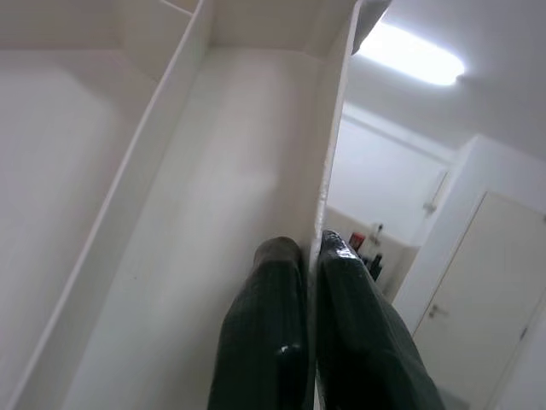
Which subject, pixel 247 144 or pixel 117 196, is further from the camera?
pixel 247 144

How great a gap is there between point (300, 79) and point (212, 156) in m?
0.07

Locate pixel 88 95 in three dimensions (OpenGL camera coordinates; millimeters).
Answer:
(-98, 57, -182)

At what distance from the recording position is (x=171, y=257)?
127 mm

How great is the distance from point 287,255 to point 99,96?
0.510 feet

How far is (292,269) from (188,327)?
58 mm

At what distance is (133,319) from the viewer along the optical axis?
11.5cm

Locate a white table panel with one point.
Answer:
(330, 144)

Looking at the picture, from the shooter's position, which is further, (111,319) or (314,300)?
(111,319)

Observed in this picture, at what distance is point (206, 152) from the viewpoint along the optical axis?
0.500 feet

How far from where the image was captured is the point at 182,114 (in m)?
0.16

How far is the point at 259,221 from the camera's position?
13.7 cm

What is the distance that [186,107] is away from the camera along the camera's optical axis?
0.537 feet

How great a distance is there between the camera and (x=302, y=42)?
0.18 meters

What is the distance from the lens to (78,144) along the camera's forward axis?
0.550 ft

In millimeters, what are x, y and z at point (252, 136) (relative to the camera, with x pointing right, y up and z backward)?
(-10, 31, -160)

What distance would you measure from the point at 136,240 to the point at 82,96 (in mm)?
100

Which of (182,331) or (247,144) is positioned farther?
(247,144)
